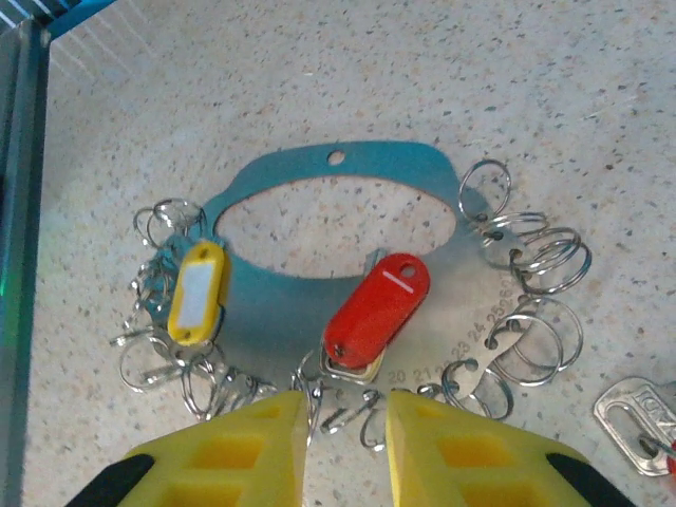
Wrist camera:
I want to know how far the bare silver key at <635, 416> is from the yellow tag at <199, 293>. 164 mm.
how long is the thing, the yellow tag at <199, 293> 49 mm.
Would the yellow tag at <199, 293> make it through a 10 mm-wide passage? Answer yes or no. No.
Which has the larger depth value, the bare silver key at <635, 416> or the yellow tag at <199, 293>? The yellow tag.
